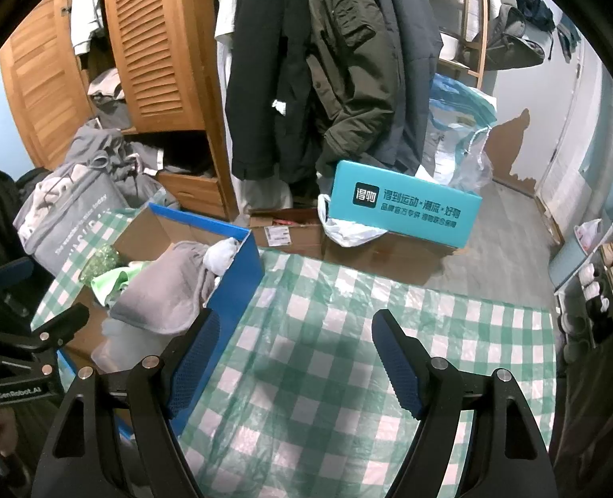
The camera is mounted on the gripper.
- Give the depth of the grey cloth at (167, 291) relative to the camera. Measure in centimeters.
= 23.6
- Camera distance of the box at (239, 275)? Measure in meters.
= 0.307
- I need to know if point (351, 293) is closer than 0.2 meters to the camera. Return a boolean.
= False
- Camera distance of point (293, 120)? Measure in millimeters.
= 510
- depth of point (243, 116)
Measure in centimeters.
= 50.8
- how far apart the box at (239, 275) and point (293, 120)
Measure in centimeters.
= 39.1
